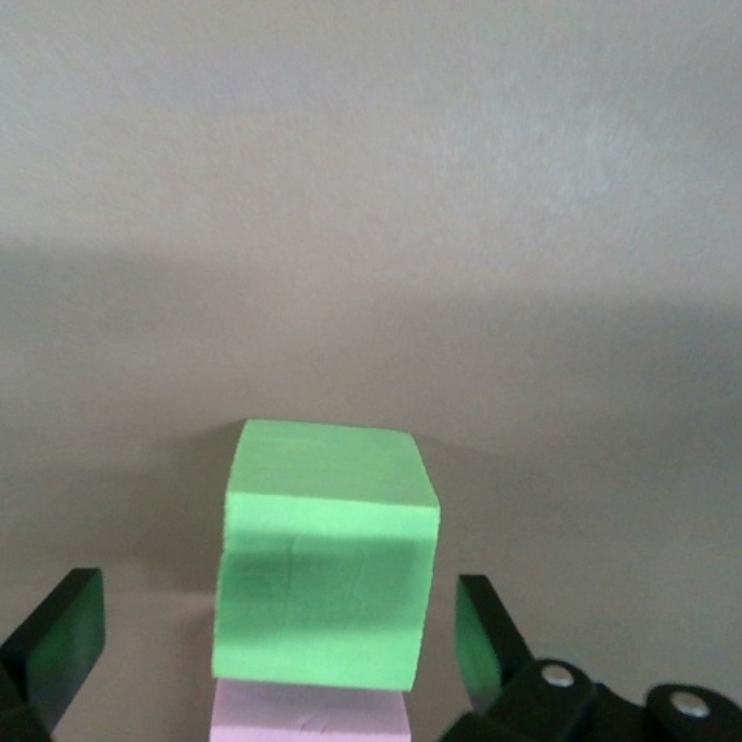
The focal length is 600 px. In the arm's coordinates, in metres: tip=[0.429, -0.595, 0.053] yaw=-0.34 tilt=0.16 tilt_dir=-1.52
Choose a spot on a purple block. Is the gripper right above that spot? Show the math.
Purple block: pixel (308, 718)
Spot straight below the gripper: (281, 604)
Error right in the picture ≈ 0.006 m
Error up in the picture ≈ -0.032 m
Picture right, in the arm's axes = (cos(yaw), sin(yaw)) = (cos(-0.34), sin(-0.34)) = (0.943, -0.333)
Picture up, in the arm's axes = (-sin(yaw), cos(yaw)) = (0.333, 0.943)
Move = error right * picture right + error up * picture up = 0.006 * (0.943, -0.333) + (-0.032) * (0.333, 0.943) = (-0.005, -0.032) m
Target = tip + move = (0.429, -0.595) + (-0.005, -0.032) = (0.424, -0.627) m
Length of the move = sqrt((-0.005)^2 + (-0.032)^2) = 0.032 m
Lined up (within 0.02 m)? 0.032 >= 0.02, so no
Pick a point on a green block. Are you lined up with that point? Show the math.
Green block: pixel (328, 560)
Spot straight below the gripper: (281, 604)
Error right in the picture ≈ 0.013 m
Error up in the picture ≈ 0.018 m
Picture right, in the arm's axes = (cos(yaw), sin(yaw)) = (cos(-0.34), sin(-0.34)) = (0.943, -0.333)
Picture up, in the arm's axes = (-sin(yaw), cos(yaw)) = (0.333, 0.943)
Move = error right * picture right + error up * picture up = 0.013 * (0.943, -0.333) + 0.018 * (0.333, 0.943) = (0.018, 0.013) m
Target = tip + move = (0.429, -0.595) + (0.018, 0.013) = (0.447, -0.582) m
Length of the move = sqrt(0.018^2 + 0.013^2) = 0.022 m
Lined up (within 0.02 m)? 0.022 >= 0.02, so no
